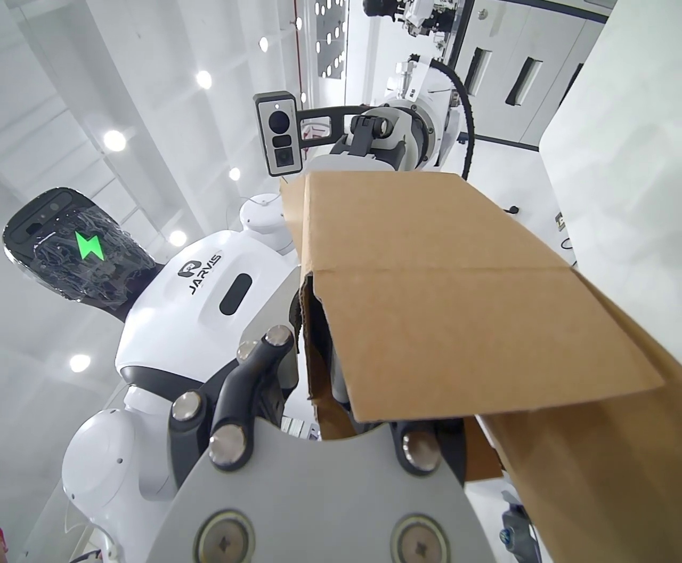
larger camera distance the point at [313, 17] or the point at [488, 316] - the point at [313, 17]
larger camera distance the point at [373, 308] or the point at [69, 363] - the point at [69, 363]
larger camera distance the point at [139, 283] or the point at [343, 546] - the point at [139, 283]
depth reading for the point at [461, 76] - 700 mm
the point at [343, 546] / the point at [69, 363] distance - 5365 mm
the point at [373, 308] distance from the point at [461, 76] - 925 mm
real distance the point at [488, 316] to the point at [313, 17] - 7434 mm
